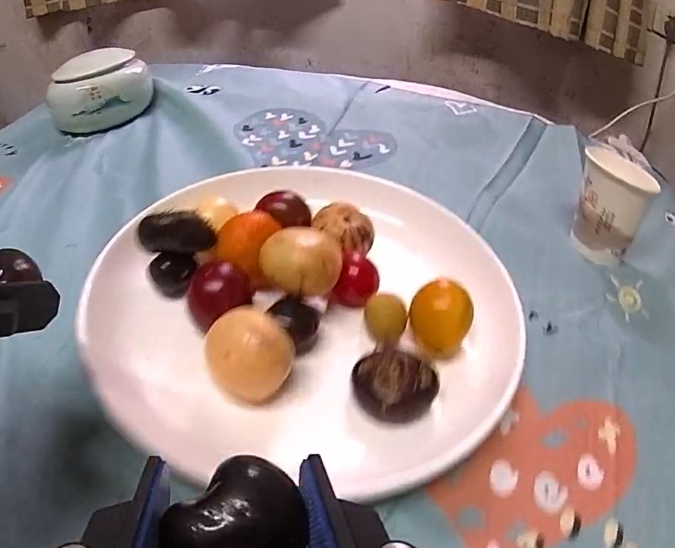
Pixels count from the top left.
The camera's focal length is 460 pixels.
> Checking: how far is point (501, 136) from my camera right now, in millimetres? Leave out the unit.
505
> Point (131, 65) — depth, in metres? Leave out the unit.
0.485
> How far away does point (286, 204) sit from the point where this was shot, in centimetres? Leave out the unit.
29.8
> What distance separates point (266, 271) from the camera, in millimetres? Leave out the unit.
248
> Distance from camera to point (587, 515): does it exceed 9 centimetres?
yep
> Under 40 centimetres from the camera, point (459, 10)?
nope
